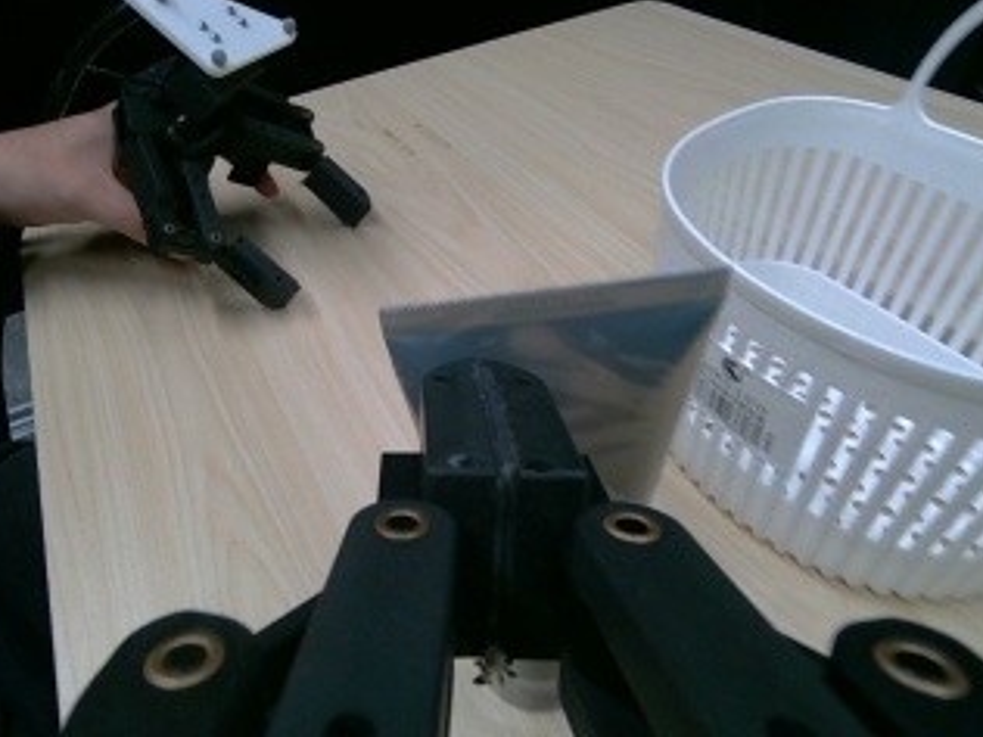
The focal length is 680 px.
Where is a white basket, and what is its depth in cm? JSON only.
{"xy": [906, 318], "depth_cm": 25.8}
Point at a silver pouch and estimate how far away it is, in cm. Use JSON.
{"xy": [592, 356], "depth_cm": 10.1}
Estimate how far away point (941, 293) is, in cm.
24.3
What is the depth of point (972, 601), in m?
0.21
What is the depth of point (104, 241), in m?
0.43
